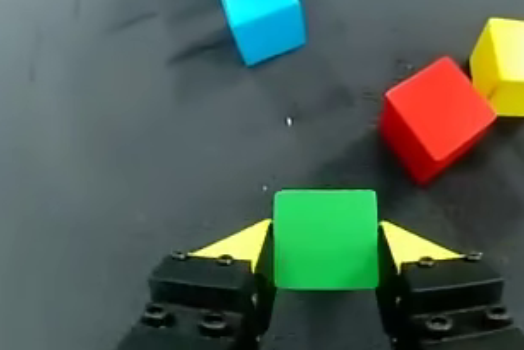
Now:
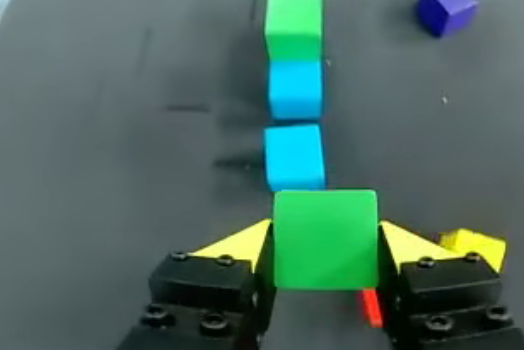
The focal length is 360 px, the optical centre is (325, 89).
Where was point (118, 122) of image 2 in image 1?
[63, 64]
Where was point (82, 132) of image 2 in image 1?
[28, 92]
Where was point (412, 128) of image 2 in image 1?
out of view
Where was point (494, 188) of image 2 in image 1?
out of view
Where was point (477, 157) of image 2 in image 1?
out of view
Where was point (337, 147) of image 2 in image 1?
out of view
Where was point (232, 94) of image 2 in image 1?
out of view
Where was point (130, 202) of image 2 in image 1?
[85, 139]
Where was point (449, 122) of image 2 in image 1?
out of view
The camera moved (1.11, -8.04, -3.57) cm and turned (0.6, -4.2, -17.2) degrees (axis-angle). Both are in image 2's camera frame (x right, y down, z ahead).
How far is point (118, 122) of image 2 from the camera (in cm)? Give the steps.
Match in image 1: (63, 64)
Lens distortion: too large to triangulate
Depth ≈ 22.2 cm
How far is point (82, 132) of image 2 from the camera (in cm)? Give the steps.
Match in image 1: (28, 92)
Lens distortion: too large to triangulate
Depth ≈ 21.7 cm
